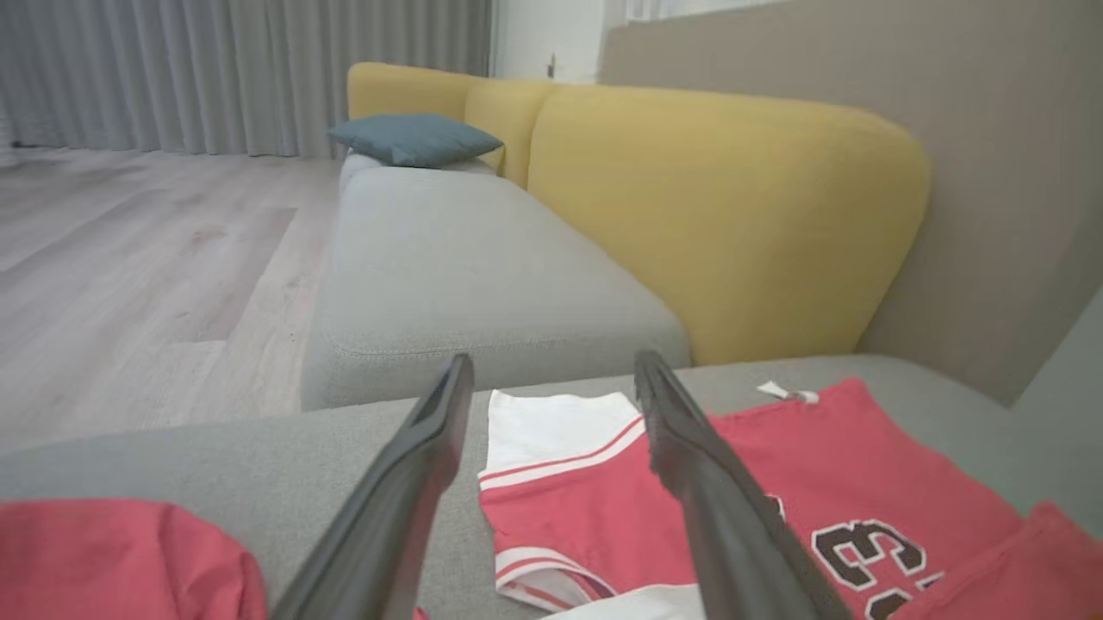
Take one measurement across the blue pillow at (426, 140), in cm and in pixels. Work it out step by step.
Physical span: about 60.4 cm
Endpoints: (337, 140), (500, 140)
Span in the image = 500 - 337 = 163 px
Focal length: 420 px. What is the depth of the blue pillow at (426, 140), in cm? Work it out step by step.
Depth = focal length * physical span / span in the image = 420 * 60.4 / 163 = 155.6 cm
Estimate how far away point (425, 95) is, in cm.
238.2
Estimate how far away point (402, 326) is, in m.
0.53
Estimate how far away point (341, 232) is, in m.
0.84
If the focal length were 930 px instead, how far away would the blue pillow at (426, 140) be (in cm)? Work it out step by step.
Depth = focal length * physical span / span in the image = 930 * 60.4 / 163 = 344.6 cm
